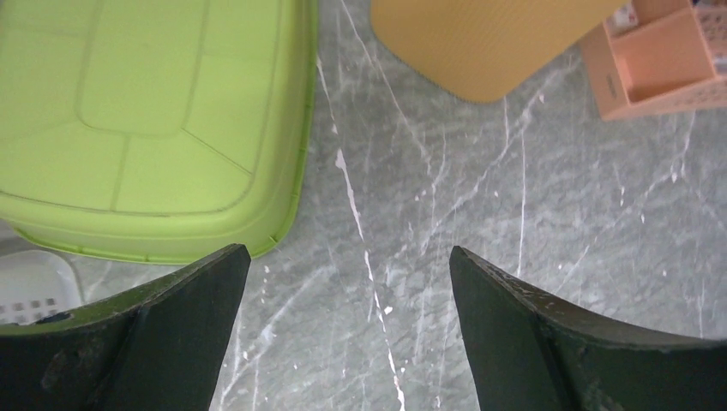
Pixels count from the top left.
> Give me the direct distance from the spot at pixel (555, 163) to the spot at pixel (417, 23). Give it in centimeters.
About 23.1 centimeters.
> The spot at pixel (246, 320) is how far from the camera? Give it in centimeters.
About 35.8 centimeters.
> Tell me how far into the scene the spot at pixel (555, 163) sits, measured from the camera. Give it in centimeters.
About 43.8 centimeters.
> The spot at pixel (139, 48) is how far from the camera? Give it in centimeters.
About 31.1 centimeters.
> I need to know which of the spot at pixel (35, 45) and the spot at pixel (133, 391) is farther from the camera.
The spot at pixel (35, 45).
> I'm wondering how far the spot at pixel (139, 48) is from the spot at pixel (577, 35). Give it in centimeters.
About 36.7 centimeters.
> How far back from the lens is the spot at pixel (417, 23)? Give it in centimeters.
About 36.3 centimeters.
